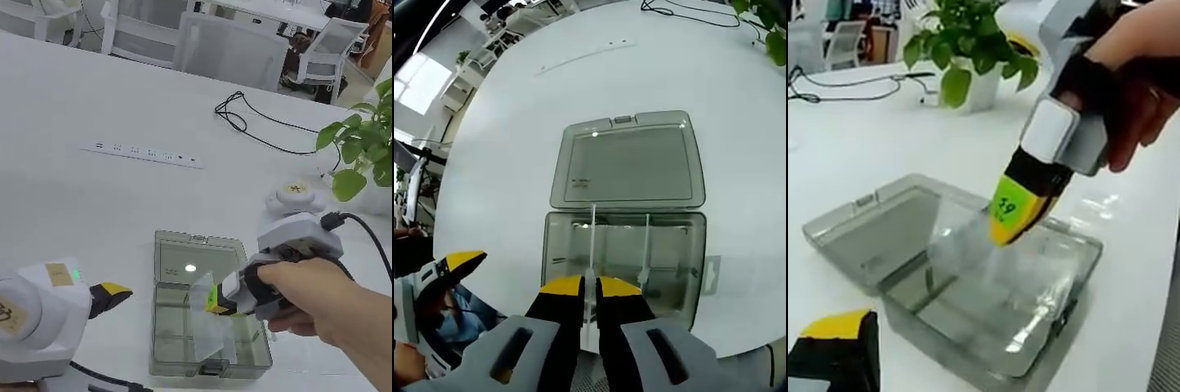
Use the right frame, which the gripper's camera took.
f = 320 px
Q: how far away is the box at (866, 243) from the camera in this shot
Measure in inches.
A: ~11 inches.
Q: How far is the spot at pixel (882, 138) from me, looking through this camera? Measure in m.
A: ~0.54 metres.
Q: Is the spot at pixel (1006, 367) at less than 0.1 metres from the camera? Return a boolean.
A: False
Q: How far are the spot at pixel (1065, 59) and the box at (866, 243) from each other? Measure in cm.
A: ~22 centimetres.
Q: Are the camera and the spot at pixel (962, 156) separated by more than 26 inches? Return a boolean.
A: False
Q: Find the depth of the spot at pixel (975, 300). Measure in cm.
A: ~26 centimetres.
